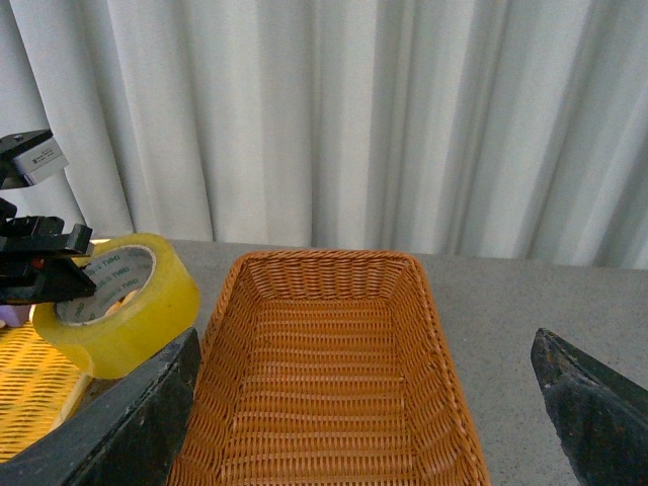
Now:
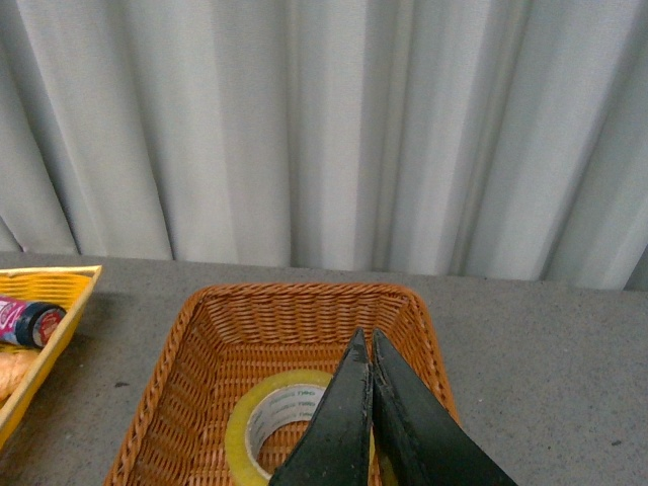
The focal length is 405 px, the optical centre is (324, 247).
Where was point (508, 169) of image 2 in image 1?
[491, 164]
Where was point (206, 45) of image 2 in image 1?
[251, 66]
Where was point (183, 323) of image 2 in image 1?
[234, 276]
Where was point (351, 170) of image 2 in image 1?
[363, 164]
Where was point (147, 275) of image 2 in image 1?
[193, 252]
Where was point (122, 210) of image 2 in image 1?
[175, 197]
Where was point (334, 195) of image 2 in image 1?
[349, 185]
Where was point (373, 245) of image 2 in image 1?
[380, 228]
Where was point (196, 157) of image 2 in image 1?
[238, 154]
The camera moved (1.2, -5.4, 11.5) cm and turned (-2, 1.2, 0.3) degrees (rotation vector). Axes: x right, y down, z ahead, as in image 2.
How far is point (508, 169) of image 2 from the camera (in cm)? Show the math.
In image 1: (491, 164)
Lens distortion: small
Without the rotation = (491, 164) rotated by (2, -1.2, -0.3) degrees = (482, 149)
Shift in x = 482 − 508 = -26 px
Pixels from centre = 482 − 324 = 158 px
Depth = (focal length × move right − pixels from centre × move ahead) / shift = (405 × 1.2 − 158 × 11.5) / (-26) = (486 − 1817) / (-26) = -1331 / (-26) = 51.2 cm
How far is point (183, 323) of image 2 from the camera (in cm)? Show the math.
In image 1: (234, 276)
Lens distortion: small
Without the rotation = (234, 276) rotated by (2, -1.2, -0.3) degrees = (225, 262)
Shift in y = 262 − 323 = -61 px
Pixels from centre = 262 − 247 = 15 px
Depth = (focal length × move down − pixels from centre × move ahead) / shift = (405 × (-5.4) − 15 × 11.5) / (-61) = (-2187 − 172.5) / (-61) = -2359.5 / (-61) = 38.7 cm
